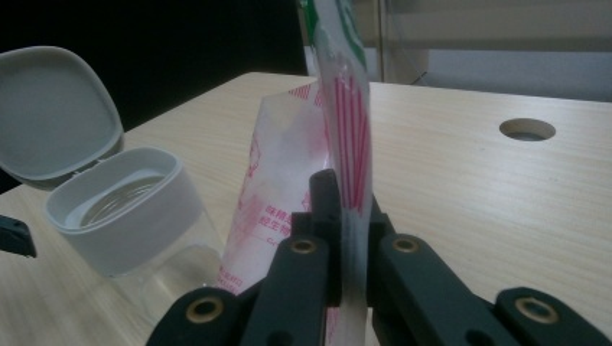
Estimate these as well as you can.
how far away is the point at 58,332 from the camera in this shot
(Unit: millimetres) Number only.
236
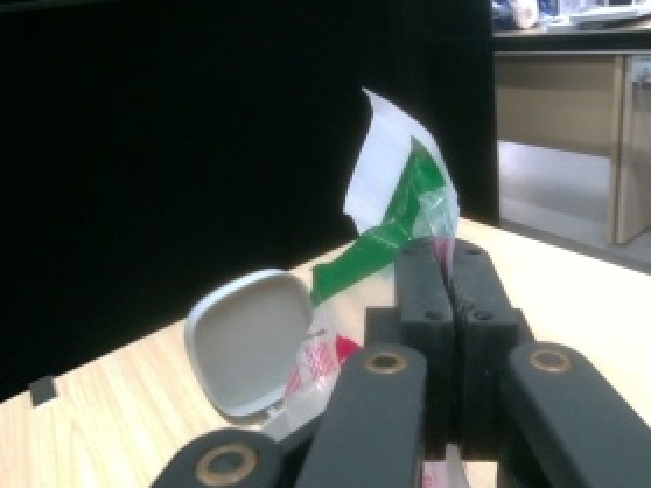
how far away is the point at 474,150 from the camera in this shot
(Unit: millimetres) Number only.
1519
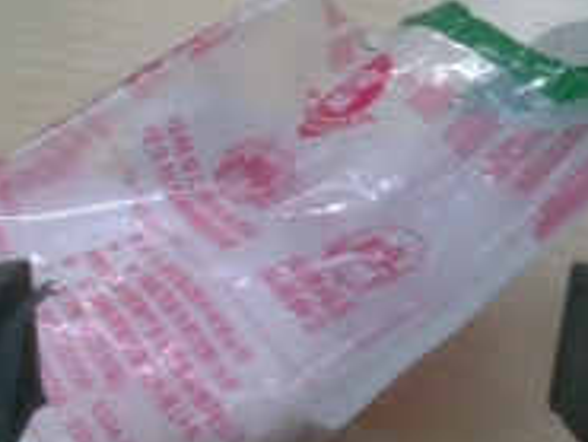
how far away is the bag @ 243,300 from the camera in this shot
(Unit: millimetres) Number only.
137
